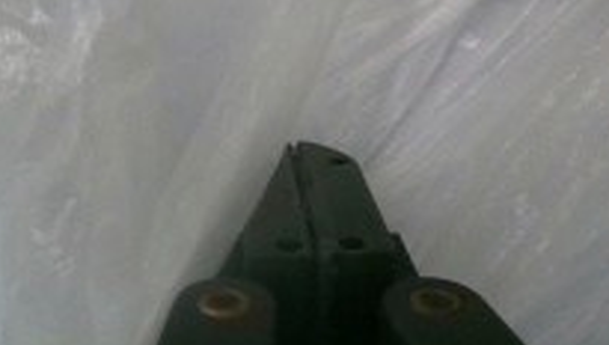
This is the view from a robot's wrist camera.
Range to point 426,46? No need to be exact. Don't use digits.
Answer: thirteen centimetres
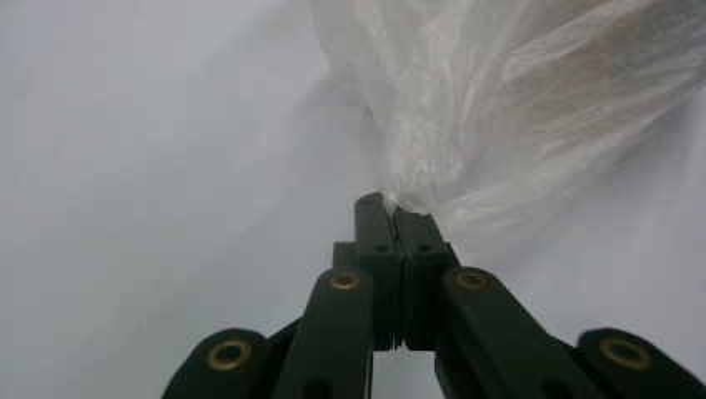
Range to point 688,313? No need to be exact. Don't use digits.
Answer: seventeen centimetres
